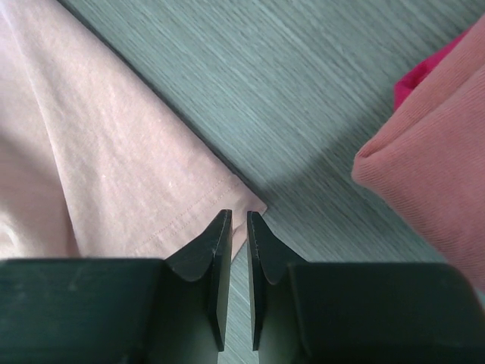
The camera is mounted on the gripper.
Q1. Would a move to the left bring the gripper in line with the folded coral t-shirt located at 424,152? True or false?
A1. false

